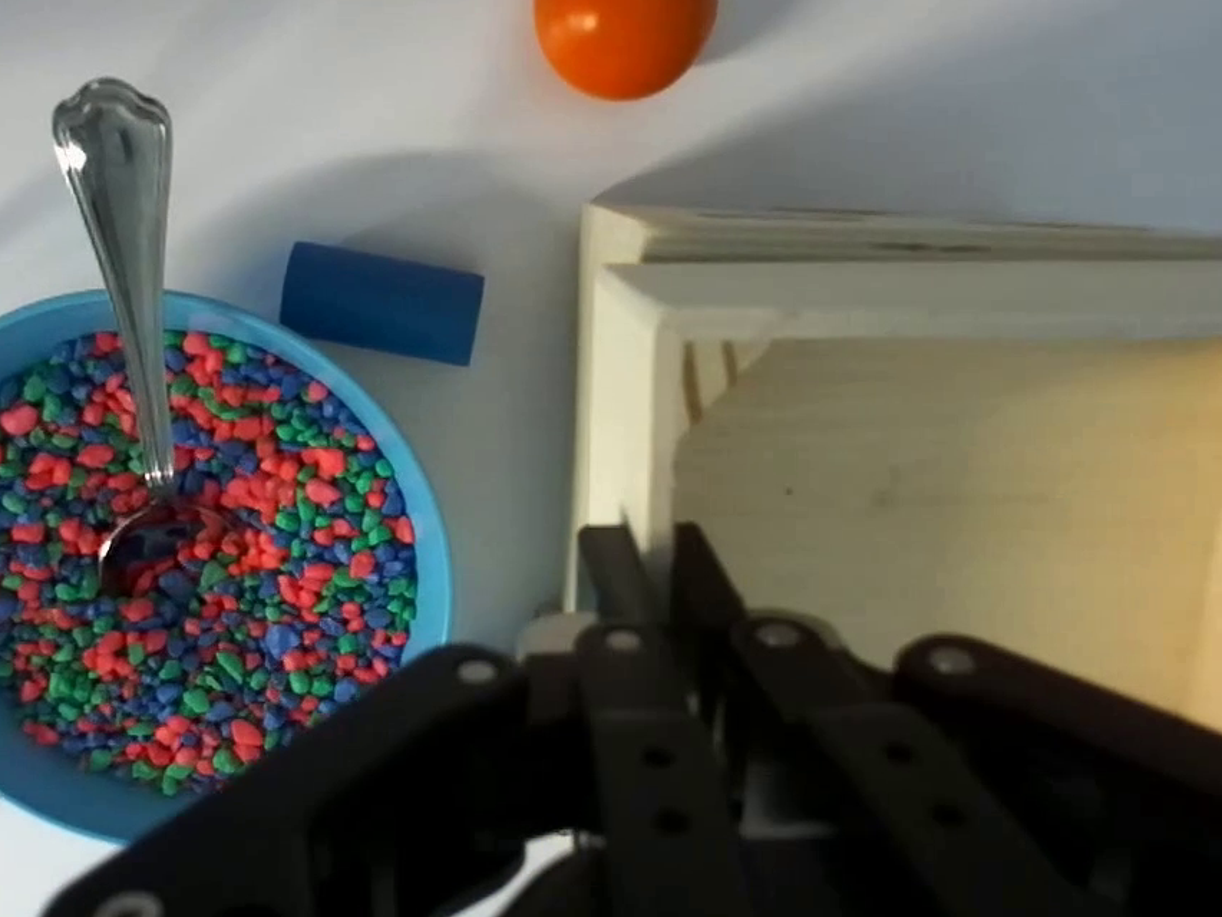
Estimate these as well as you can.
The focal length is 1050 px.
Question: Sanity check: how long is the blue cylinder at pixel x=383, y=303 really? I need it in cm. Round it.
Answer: 6

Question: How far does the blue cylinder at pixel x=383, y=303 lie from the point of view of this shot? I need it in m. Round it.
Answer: 0.32

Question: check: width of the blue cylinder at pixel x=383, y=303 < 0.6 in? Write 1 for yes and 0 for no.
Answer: 0

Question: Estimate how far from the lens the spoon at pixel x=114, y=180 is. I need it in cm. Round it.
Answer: 23

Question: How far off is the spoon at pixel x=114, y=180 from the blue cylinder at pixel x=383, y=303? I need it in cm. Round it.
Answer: 11

